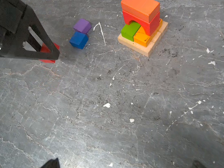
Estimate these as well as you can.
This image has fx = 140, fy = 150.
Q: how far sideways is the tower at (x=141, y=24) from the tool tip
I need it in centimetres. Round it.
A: right 3 cm
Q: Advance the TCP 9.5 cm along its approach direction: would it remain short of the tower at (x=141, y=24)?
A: yes
